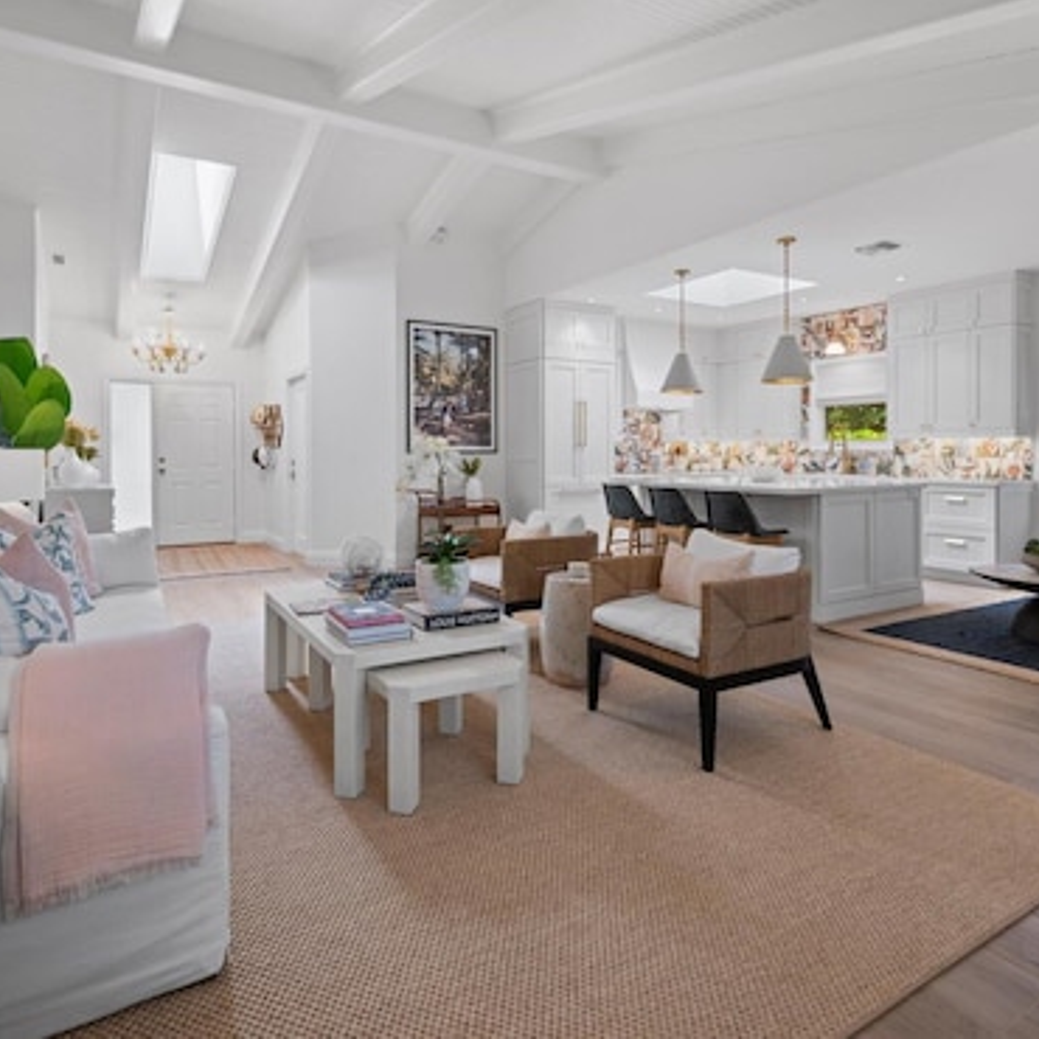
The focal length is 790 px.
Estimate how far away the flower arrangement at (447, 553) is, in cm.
304.5
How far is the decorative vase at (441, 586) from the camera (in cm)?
302.0
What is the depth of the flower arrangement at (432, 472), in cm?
416.8
